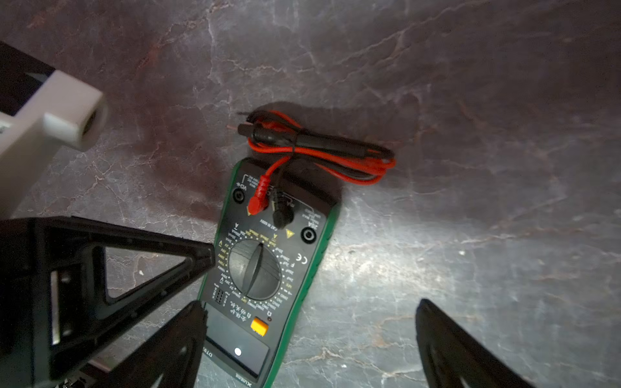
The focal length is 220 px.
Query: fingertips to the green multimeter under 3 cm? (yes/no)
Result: no
